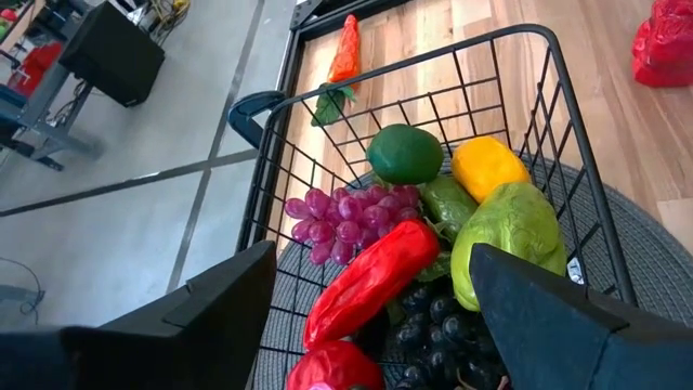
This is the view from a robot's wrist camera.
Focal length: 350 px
**To pick up the lime-like green ball, how wide is it across? Roughly is fine.**
about 6 cm

**Guess how far the lime-like green ball is from the lens. Roughly is fine.**
about 27 cm

**For this image, determine the depth of the long red pepper. Roughly is fine.**
about 24 cm

